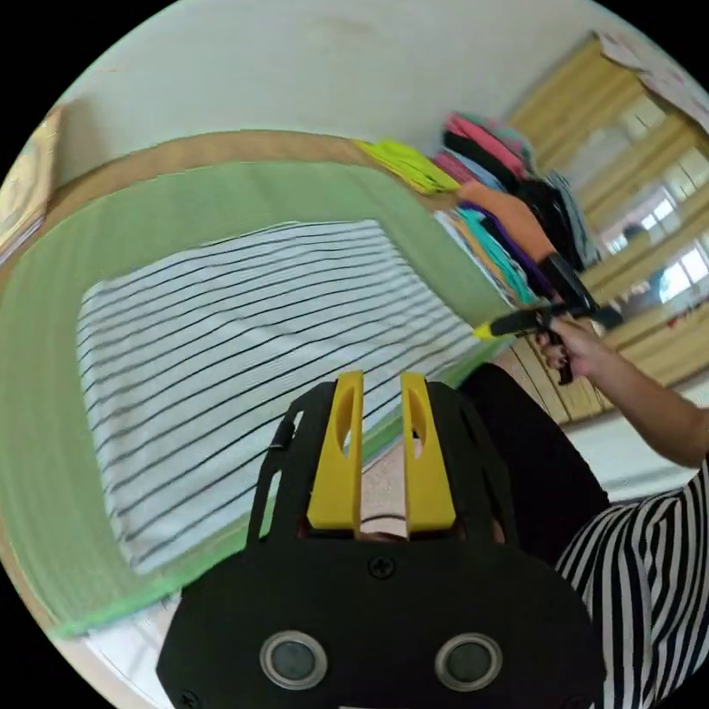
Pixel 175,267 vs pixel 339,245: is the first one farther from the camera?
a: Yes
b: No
b
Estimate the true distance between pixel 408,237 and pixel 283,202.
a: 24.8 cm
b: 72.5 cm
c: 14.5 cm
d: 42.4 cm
a
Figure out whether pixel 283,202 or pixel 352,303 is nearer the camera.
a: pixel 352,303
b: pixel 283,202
a
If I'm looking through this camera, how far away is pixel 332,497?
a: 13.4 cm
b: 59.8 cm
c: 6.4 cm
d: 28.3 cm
c
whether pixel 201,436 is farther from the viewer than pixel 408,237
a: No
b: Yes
a
